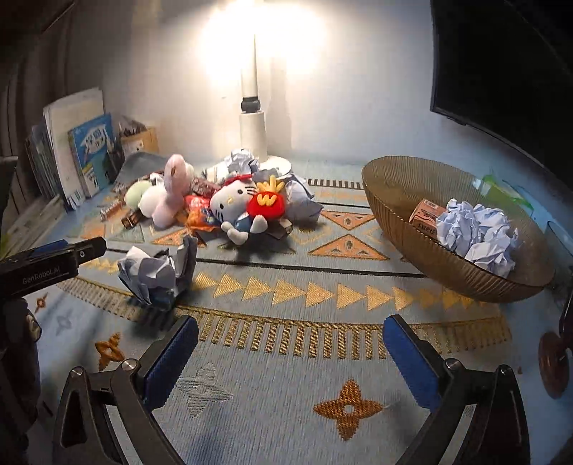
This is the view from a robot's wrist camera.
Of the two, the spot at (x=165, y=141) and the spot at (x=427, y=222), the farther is the spot at (x=165, y=141).
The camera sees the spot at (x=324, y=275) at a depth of 0.194m.
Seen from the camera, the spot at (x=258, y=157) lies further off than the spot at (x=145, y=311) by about 0.206m.
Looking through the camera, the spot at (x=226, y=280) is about 0.191m away.
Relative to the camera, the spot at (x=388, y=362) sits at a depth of 0.129m.
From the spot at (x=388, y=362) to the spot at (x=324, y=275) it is 0.094m.
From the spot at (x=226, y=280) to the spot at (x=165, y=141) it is 0.450m.
